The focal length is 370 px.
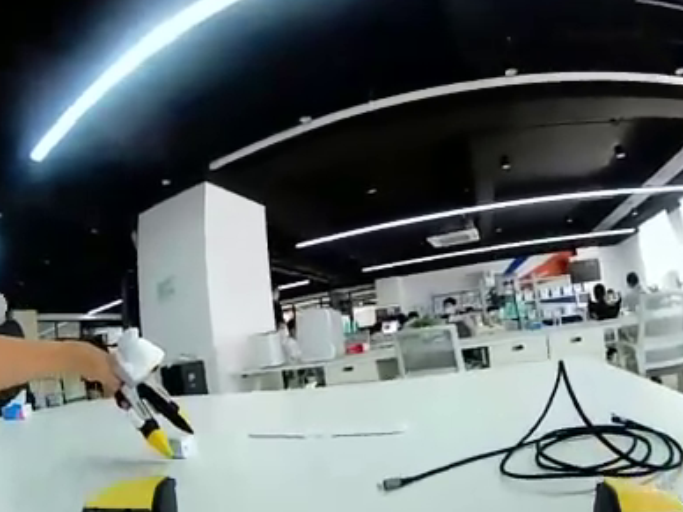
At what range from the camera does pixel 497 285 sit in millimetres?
5647

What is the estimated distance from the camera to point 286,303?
5723 mm

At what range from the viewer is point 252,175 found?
394.1cm

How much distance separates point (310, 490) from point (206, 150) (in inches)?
137.75

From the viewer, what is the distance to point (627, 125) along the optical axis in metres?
3.148

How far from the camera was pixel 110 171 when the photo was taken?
315.7cm

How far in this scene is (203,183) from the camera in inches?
137.86

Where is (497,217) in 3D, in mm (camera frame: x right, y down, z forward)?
(2435, -682, 5540)

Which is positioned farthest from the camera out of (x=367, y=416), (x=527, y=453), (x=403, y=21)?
(x=403, y=21)

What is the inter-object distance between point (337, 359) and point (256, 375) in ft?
2.748

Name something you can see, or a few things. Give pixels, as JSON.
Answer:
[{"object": "coiled cable", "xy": [576, 451]}]

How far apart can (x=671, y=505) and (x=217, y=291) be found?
349.5 centimetres

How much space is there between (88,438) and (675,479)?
3.455 feet

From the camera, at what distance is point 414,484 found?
1.037 feet

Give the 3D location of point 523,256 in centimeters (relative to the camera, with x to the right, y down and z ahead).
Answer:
(298.0, -8.5, 563.8)

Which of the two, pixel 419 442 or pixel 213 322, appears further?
pixel 213 322

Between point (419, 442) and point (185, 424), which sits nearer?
point (419, 442)

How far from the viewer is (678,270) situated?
4173 mm
